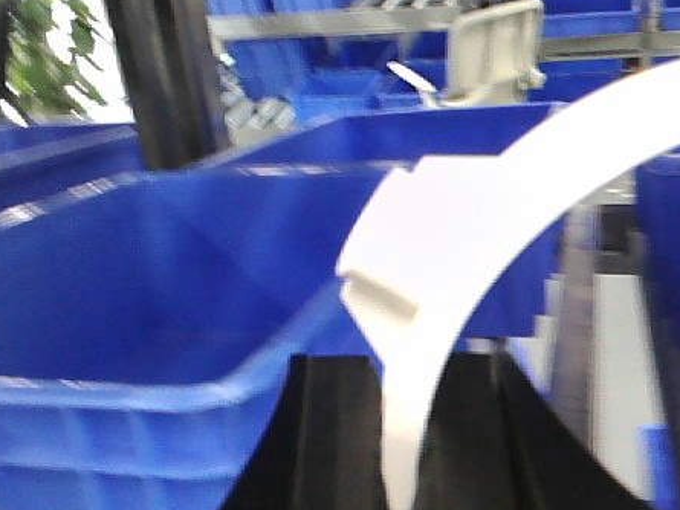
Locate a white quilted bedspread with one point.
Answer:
This photo doesn't show any white quilted bedspread.
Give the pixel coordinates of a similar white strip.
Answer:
552,151
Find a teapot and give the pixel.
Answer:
I can't spot any teapot.
